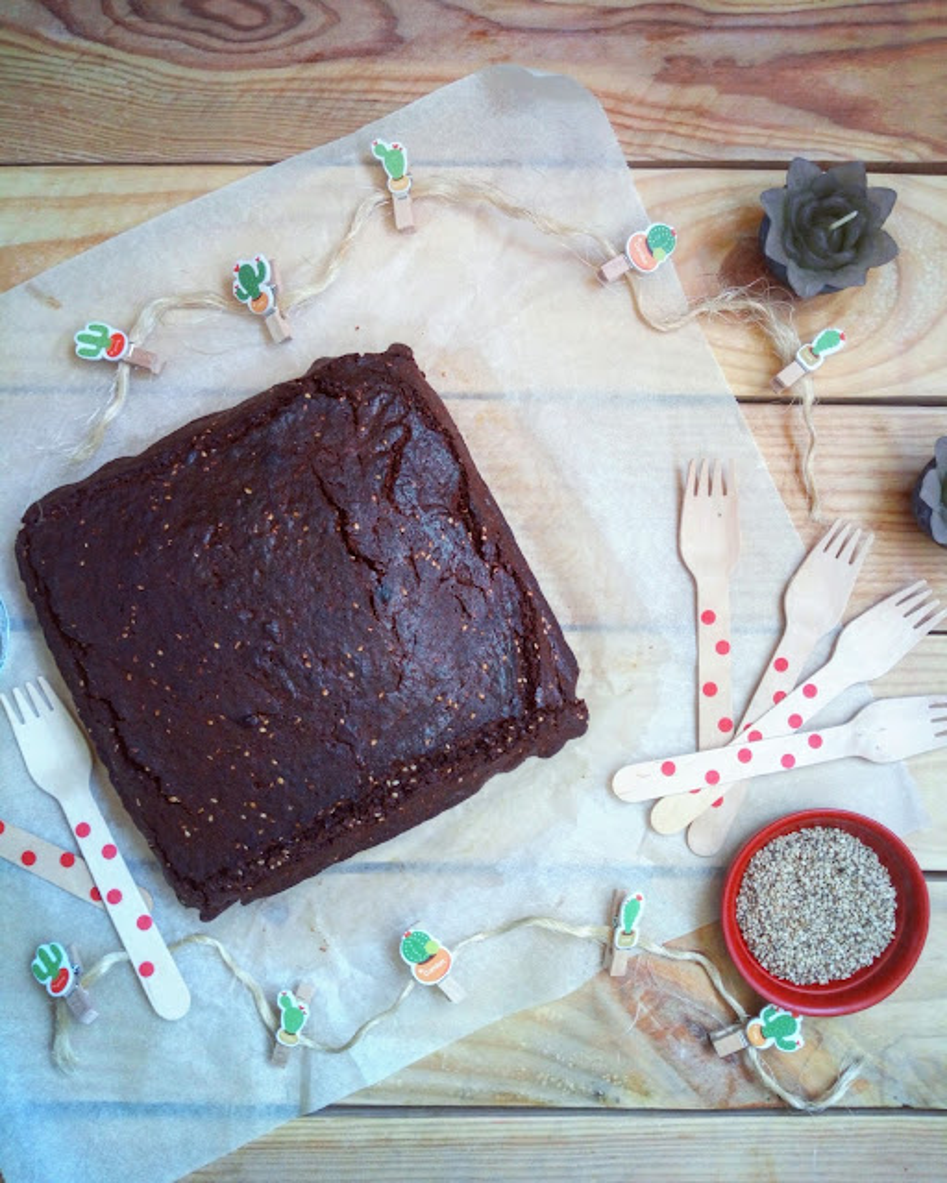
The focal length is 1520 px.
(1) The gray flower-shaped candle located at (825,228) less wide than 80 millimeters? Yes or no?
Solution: yes
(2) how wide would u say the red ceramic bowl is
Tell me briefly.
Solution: Around 95 millimeters, I'd say.
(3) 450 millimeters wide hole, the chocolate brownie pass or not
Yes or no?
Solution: yes
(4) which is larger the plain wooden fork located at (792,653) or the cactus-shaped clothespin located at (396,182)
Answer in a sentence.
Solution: The plain wooden fork is the bigger object.
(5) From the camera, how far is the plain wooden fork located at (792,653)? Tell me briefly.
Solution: Around 712 millimeters.
